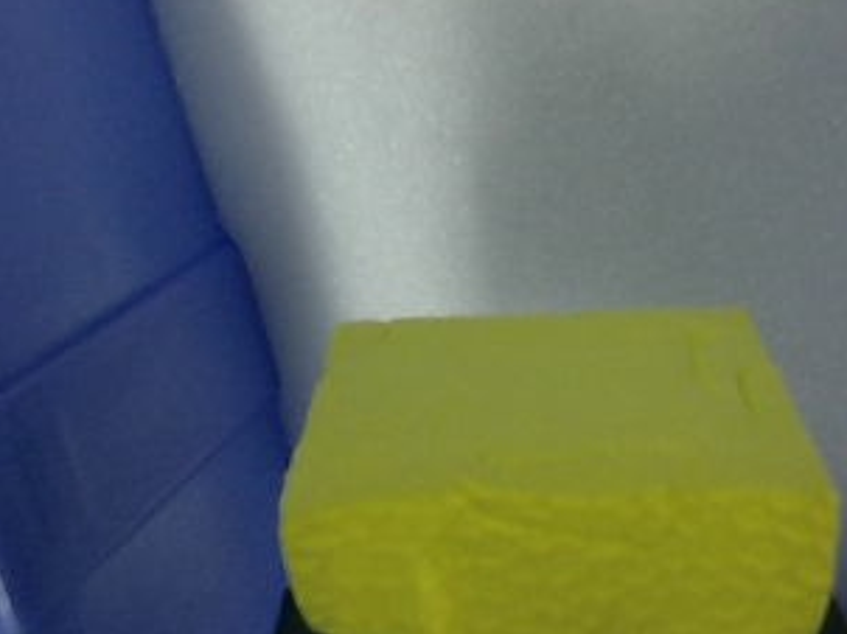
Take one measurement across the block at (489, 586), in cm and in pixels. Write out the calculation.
Actual span ≈ 6.0 cm
Opposite edges: (293, 586), (831, 586)
Span in the image = 831 - 293 = 538 px
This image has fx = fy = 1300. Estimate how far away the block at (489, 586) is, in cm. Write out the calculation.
Depth = focal length * actual span / span in the image = 1300 * 6.0 / 538 = 14.5 cm
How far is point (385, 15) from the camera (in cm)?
24.9
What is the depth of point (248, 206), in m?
0.259
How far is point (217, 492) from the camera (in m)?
0.227
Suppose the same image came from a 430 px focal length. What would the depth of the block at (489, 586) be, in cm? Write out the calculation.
Depth = focal length * actual span / span in the image = 430 * 6.0 / 538 = 4.8 cm
